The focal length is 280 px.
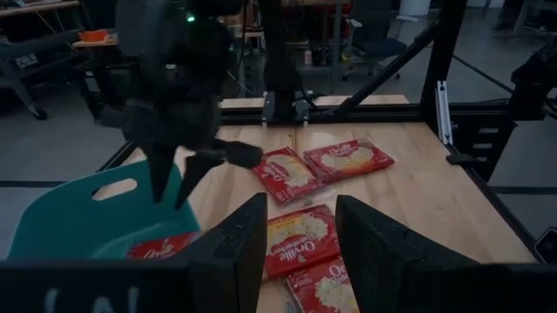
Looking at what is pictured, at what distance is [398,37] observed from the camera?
3711 millimetres

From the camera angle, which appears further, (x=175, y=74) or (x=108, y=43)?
(x=108, y=43)

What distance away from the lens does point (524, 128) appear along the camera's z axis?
2.43m

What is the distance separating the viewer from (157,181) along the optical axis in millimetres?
322

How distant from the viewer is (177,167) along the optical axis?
1.393ft

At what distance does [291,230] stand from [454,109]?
0.59m

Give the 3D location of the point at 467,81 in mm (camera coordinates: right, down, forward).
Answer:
(2199, -915, 3273)

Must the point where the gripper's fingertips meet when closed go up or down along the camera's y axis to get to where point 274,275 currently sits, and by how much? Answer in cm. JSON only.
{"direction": "down", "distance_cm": 13.0}

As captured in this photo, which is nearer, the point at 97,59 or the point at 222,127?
the point at 222,127

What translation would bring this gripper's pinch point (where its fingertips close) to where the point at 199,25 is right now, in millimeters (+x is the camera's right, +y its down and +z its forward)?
(-78, -131, 126)

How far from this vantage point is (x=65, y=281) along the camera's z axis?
0.03 m

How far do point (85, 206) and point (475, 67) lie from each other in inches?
170.98

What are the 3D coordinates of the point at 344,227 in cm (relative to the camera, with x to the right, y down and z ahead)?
(2.1, 2.3, 9.4)

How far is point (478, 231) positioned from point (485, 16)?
658.3 cm

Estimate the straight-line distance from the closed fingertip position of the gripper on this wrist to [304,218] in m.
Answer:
0.35

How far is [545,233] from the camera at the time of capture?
369 mm

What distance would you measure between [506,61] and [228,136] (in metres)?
4.54

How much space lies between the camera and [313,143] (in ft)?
2.17

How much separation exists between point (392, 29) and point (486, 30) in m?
2.38

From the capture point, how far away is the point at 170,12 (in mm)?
215

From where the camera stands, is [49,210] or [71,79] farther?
[71,79]

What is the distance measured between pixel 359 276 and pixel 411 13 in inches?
201.91

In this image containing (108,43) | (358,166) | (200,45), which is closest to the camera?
(200,45)

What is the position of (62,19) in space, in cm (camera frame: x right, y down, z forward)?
(-268.8, -172.2, 343.4)

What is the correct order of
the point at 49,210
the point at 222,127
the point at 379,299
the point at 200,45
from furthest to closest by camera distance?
the point at 222,127 > the point at 49,210 > the point at 200,45 > the point at 379,299

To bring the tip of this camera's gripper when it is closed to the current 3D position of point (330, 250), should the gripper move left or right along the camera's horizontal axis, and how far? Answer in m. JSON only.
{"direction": "right", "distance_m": 0.059}

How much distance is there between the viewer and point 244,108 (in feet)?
2.65
